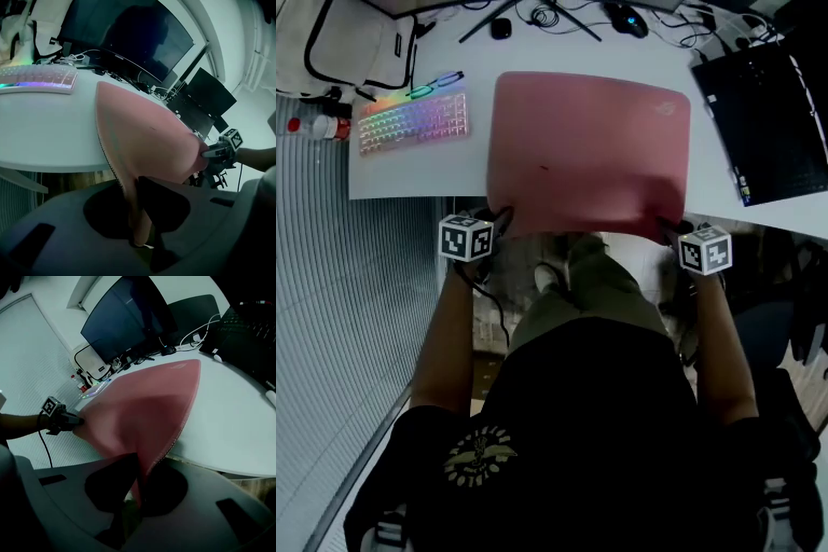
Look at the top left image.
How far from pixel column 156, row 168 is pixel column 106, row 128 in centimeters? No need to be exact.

10 cm

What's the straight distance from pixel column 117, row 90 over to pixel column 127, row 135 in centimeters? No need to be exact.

18 cm

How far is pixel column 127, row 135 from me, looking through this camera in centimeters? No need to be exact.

13 cm

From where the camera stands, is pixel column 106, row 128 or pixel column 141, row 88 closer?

pixel column 106, row 128

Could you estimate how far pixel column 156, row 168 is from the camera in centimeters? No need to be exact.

13 cm

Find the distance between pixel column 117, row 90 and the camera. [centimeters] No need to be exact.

23 cm

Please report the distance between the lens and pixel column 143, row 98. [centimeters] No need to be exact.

31 cm

